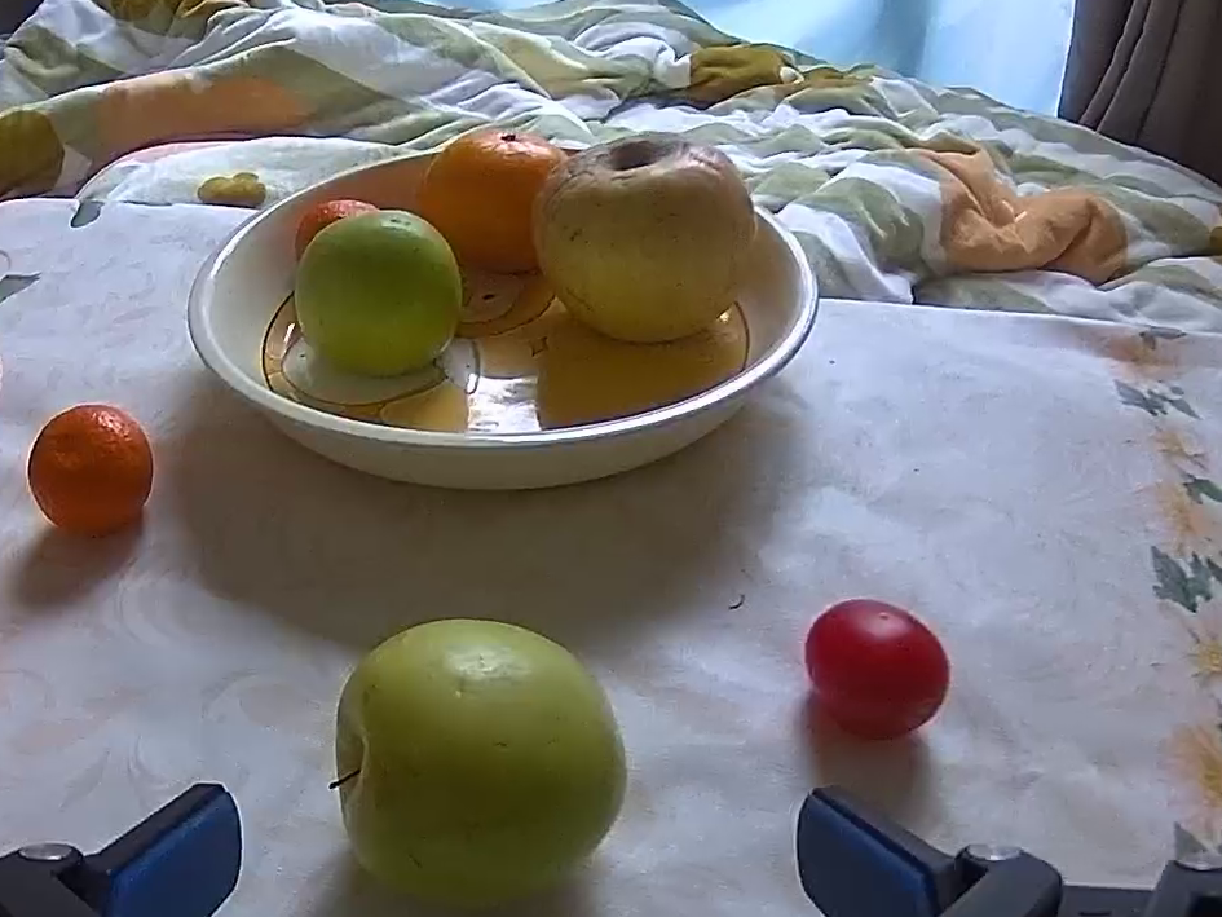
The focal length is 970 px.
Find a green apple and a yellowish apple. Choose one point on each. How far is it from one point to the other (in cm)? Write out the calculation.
Green apple: pixel (481, 768), depth ≈ 15.3 cm
Yellowish apple: pixel (645, 232), depth ≈ 26.3 cm
Offset in the image plane ≈ 13.6 cm
Depth offset = 26.3 − 15.3 = 11.0 cm
Distance = √(offset in the image plane² + depth offset²) = √(13.6² + 11.0²) = 17.5 cm
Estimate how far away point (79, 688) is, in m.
0.223
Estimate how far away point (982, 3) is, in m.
1.148
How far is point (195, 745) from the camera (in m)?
0.210
